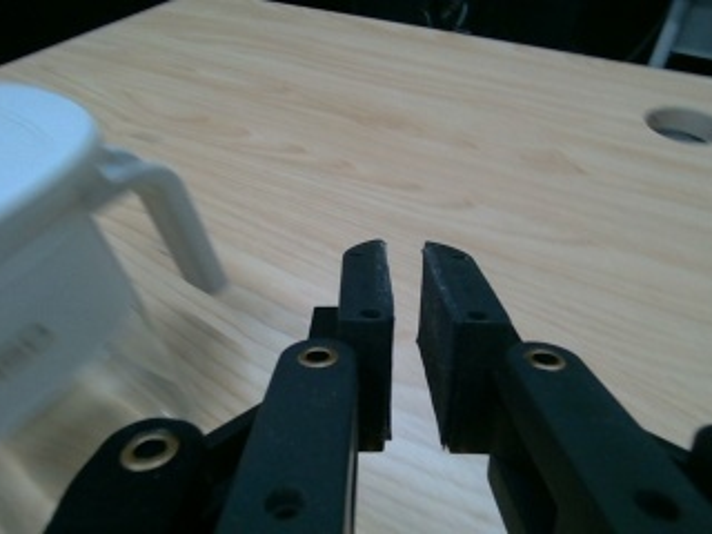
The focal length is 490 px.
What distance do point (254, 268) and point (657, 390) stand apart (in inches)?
7.38

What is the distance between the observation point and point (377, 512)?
162mm

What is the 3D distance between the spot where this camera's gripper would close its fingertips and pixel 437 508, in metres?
0.092

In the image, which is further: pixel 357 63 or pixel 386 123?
pixel 357 63

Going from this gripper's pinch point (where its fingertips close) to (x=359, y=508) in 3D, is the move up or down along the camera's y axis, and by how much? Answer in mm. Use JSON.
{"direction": "down", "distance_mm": 75}

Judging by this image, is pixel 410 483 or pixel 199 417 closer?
pixel 410 483

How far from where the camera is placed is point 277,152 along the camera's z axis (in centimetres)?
32.4

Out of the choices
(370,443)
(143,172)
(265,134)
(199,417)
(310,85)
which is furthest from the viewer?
(310,85)

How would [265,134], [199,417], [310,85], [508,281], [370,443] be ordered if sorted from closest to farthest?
[370,443] < [199,417] < [508,281] < [265,134] < [310,85]

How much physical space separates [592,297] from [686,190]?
0.113m

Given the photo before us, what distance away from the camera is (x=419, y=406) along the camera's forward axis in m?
0.189

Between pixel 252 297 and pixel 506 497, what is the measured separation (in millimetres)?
180

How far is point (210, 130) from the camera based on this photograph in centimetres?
35.0

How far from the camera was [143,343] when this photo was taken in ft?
0.716

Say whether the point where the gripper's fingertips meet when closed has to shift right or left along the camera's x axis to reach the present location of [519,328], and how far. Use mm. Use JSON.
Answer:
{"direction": "right", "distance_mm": 61}

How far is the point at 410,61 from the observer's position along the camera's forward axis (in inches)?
16.42

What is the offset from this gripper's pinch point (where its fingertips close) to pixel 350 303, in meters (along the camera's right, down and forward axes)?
(-0.012, 0.000, -0.030)

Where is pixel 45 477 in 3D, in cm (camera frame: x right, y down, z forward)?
(-11.4, 7.7, 17.8)

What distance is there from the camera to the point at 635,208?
10.45 inches

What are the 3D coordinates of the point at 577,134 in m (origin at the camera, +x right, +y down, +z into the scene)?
(0.149, -0.089, 0.322)

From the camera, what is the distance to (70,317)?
12.3cm

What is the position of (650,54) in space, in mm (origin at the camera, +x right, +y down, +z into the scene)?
(909, -656, 1464)

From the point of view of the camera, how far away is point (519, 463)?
0.069 meters

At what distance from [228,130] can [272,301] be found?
172 mm

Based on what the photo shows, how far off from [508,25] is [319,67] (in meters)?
1.380

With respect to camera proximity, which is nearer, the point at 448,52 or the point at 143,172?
the point at 143,172

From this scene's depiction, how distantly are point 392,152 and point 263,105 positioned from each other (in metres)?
0.121
